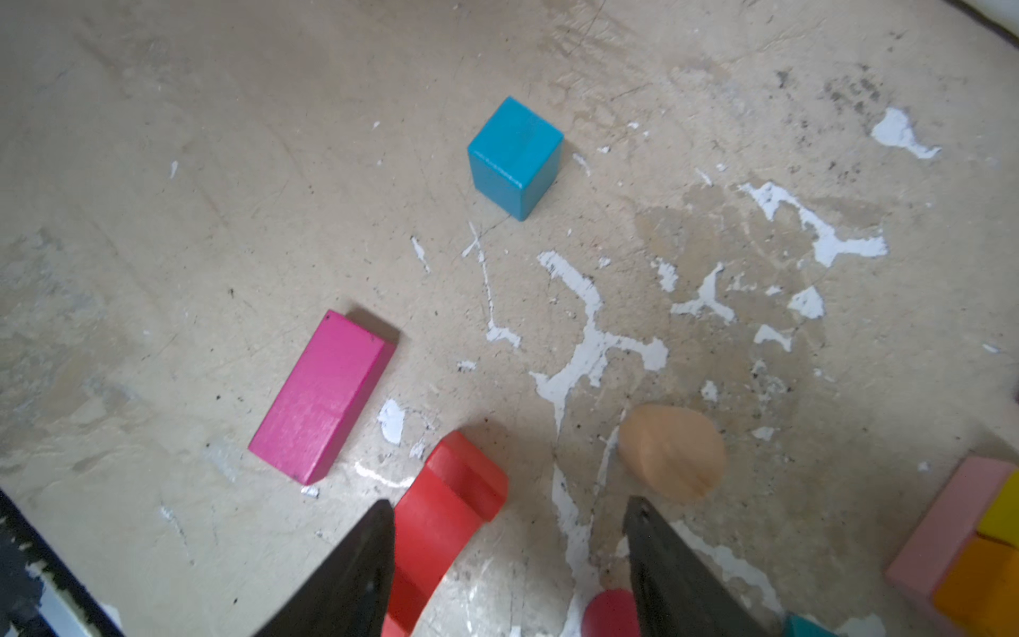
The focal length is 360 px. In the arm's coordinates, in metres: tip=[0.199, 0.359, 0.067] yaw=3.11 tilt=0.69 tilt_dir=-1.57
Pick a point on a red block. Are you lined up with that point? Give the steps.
Red block: at (450, 508)
Spot straight below the gripper: (507, 491)
Gap right in the picture ≈ -0.020 m
Gap up in the picture ≈ -0.005 m
Picture right, in the arm's axes = (cos(yaw), sin(yaw)) = (cos(3.11), sin(3.11)) = (-1.000, 0.032)
Picture up, in the arm's axes = (-sin(yaw), cos(yaw)) = (-0.032, -1.000)
Move = gap right × picture right + gap up × picture up = -0.020 × (-1.000, 0.032) + (-0.005) × (-0.032, -1.000) = (0.020, 0.004) m
New position = tip + move = (0.199, 0.359) + (0.020, 0.004) = (0.219, 0.363) m
Distance to move = √(0.020² + 0.004²) = 0.02040 m
Lined up (within 0.02 m)? 0.02040 ≥ 0.02, so no
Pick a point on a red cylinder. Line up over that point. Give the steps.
Red cylinder: at (610, 611)
Spot straight below the gripper: (507, 491)
Gap right in the picture ≈ 0.037 m
Gap up in the picture ≈ -0.044 m
Picture right, in the arm's axes = (cos(yaw), sin(yaw)) = (cos(3.11), sin(3.11)) = (-1.000, 0.032)
Picture up, in the arm's axes = (-sin(yaw), cos(yaw)) = (-0.032, -1.000)
Move = gap right × picture right + gap up × picture up = 0.037 × (-1.000, 0.032) + (-0.044) × (-0.032, -1.000) = (-0.036, 0.045) m
New position = tip + move = (0.199, 0.359) + (-0.036, 0.045) = (0.163, 0.404) m
Distance to move = √((-0.036)² + 0.045²) = 0.058 m
Lined up to begin with (within 0.02 m)? 0.058 ≥ 0.02, so no
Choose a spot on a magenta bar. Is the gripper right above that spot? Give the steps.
Magenta bar: at (321, 394)
Spot straight below the gripper: (507, 491)
Gap right in the picture ≈ -0.075 m
Gap up in the picture ≈ 0.033 m
Picture right, in the arm's axes = (cos(yaw), sin(yaw)) = (cos(3.11), sin(3.11)) = (-1.000, 0.032)
Picture up, in the arm's axes = (-sin(yaw), cos(yaw)) = (-0.032, -1.000)
Move = gap right × picture right + gap up × picture up = -0.075 × (-1.000, 0.032) + 0.033 × (-0.032, -1.000) = (0.074, -0.035) m
New position = tip + move = (0.199, 0.359) + (0.074, -0.035) = (0.273, 0.324) m
Distance to move = √(0.074² + (-0.035)²) = 0.082 m
Lined up (within 0.02 m)? 0.082 ≥ 0.02, so no
